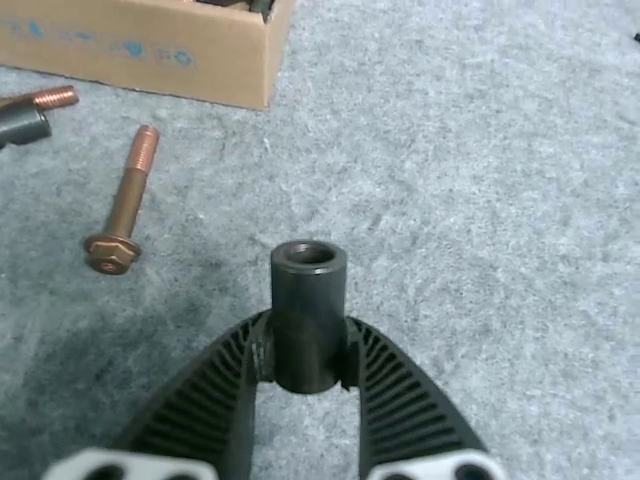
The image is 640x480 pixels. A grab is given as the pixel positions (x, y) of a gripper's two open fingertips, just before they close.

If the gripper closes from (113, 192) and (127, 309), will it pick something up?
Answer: No

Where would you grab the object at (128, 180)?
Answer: [[96, 205], [162, 204]]

